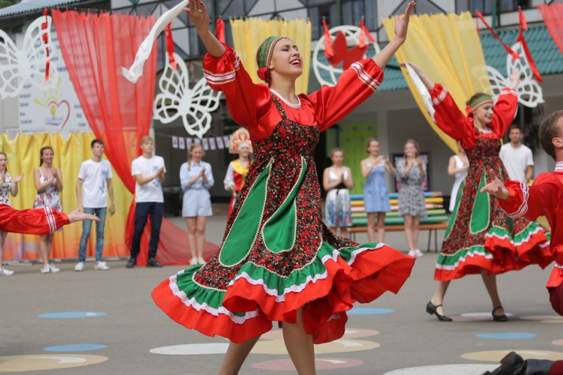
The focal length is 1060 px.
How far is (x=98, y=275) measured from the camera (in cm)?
1312

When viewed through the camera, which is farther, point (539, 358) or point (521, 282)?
point (521, 282)

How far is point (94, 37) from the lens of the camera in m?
14.0

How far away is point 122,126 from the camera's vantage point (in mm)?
14355

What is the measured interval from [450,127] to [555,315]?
1833 mm

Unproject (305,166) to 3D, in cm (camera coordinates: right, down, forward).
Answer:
(11, -10, 489)

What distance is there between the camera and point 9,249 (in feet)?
50.2

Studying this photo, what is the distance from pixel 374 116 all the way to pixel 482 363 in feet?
79.3

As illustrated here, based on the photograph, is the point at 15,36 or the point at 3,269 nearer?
the point at 3,269

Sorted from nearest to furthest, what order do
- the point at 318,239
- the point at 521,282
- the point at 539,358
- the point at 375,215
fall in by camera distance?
the point at 318,239, the point at 539,358, the point at 521,282, the point at 375,215

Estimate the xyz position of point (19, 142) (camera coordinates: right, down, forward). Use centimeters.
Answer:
(-370, -63, 1494)

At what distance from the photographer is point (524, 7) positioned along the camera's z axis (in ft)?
84.8

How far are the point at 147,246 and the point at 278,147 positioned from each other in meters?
10.0

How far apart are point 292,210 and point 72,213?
6.53ft

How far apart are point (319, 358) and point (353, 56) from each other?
11.2m

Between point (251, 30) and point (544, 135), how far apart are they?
9803mm

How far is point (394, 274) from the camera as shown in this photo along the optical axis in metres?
4.73

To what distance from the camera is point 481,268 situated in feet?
26.4

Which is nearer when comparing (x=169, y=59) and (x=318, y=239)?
(x=318, y=239)

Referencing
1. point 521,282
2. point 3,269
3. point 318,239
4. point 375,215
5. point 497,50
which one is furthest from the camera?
point 497,50

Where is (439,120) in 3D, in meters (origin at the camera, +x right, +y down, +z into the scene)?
(1.19, -0.51, 7.93)

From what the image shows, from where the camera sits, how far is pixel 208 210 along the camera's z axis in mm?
14576

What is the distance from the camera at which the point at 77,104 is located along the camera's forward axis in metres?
22.9
